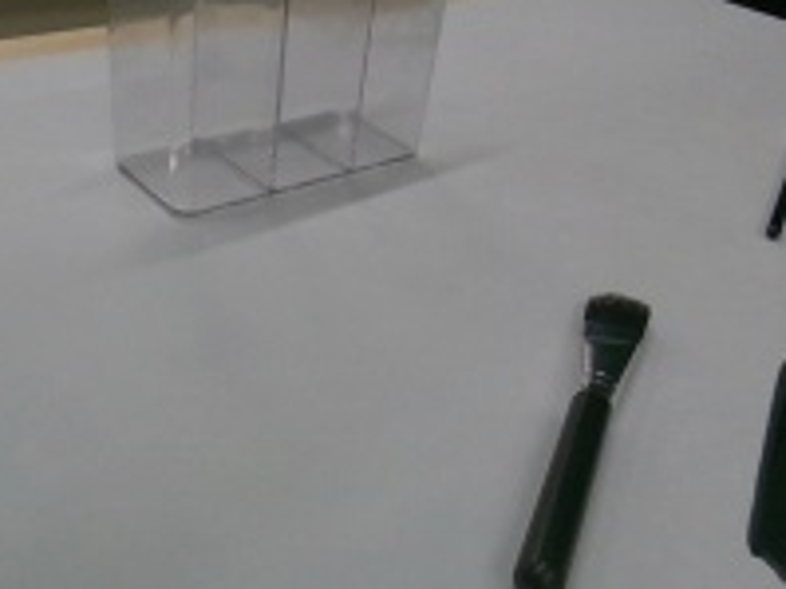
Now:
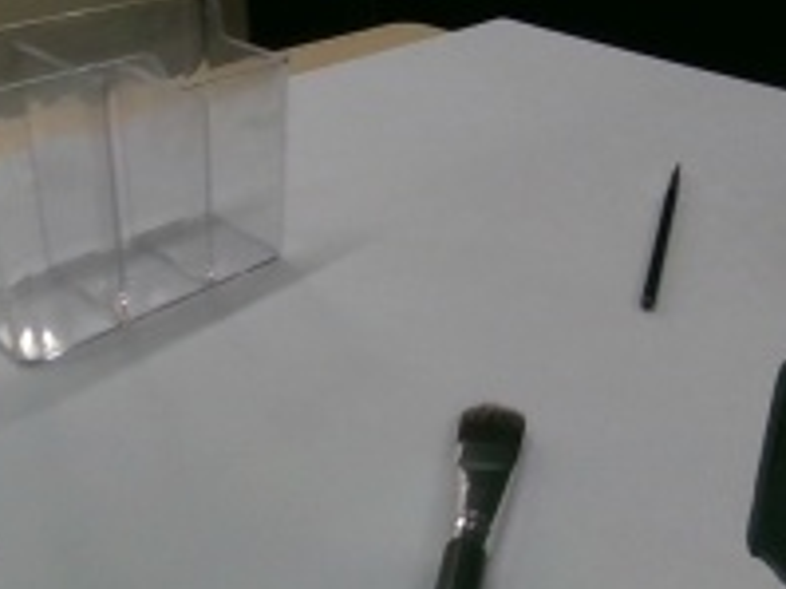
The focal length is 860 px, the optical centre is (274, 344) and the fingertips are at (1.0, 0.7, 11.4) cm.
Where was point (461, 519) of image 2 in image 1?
[588, 377]
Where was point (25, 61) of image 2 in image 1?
out of view
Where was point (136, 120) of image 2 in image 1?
[311, 2]
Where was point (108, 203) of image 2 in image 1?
[273, 84]
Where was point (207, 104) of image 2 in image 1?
out of view
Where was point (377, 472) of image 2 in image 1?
[506, 338]
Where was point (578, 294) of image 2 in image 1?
[705, 219]
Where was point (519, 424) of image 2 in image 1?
[644, 313]
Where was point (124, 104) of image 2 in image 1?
out of view
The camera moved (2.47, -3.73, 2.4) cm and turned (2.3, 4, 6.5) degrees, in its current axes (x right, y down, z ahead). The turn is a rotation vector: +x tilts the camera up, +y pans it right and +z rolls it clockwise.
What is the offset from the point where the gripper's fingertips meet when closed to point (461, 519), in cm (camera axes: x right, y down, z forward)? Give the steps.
Same point in image 1: (588, 377)
Lens distortion: small
Corrected for the turn = (588, 377) rotated by (-2.3, -4, -6.5) degrees = (526, 379)
Shift in y = 379 - 519 = -140 px
Pixels from centre = 379 - 344 = 35 px
Depth = (focal length * move down - pixels from centre * move ahead) / shift = (860 * (-3.73) - 35 * 2.4) / (-140) = (-3207.8 - 84) / (-140) = -3291.8 / (-140) = 23.5 cm
Right of the camera = (x - centre x) * depth / focal length = (461 - 274) * 23.5 / 860 = 5.1 cm
Down from the camera = (y - centre y) * depth / focal length = (519 - 344) * 23.5 / 860 = 4.8 cm
Offset = (right, down, depth) - fingertips = (5.1, 4.8, 23.5) - (1.0, 0.7, 11.4) = (4.1, 4.1, 12.1) cm
Would the fingertips close on that exact spot? no
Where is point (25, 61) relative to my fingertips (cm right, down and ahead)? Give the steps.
Same point in image 1: out of view, so can't triangulate
Depth: about 29.5 cm
Right of the camera = (x - centre x) * depth / focal length = (25 - 274) * 29.5 / 860 = -8.5 cm
Down from the camera = (y - centre y) * depth / focal length = (61 - 344) * 29.5 / 860 = -9.7 cm
Offset = (right, down, depth) - fingertips = (-8.5, -9.7, 29.5) - (1.0, 0.7, 11.4) = (-9.5, -10.4, 18.1) cm
Would the fingertips close on that exact spot? no
